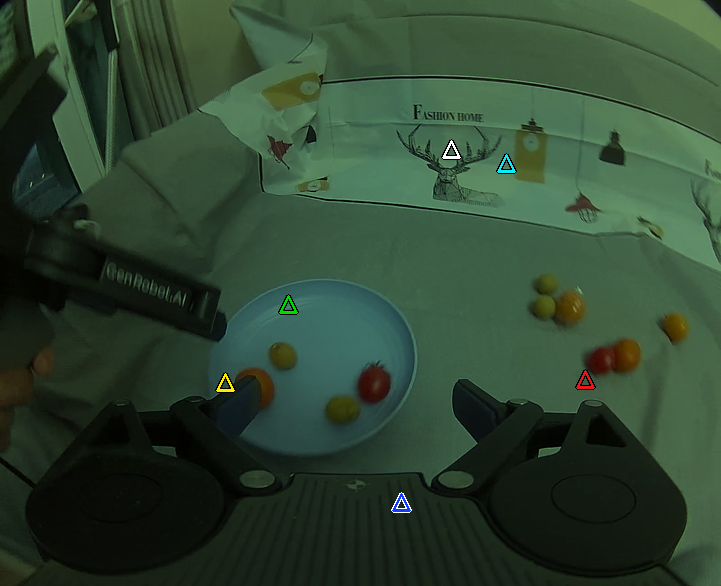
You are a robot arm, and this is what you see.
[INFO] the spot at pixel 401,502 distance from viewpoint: 5.1 cm
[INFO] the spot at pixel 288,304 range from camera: 36.6 cm
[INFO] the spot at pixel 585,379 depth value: 28.0 cm
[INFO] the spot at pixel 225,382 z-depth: 29.8 cm
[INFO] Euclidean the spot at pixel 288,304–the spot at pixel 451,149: 42.2 cm
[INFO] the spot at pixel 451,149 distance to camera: 55.7 cm
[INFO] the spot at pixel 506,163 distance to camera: 53.5 cm
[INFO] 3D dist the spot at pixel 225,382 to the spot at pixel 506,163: 56.7 cm
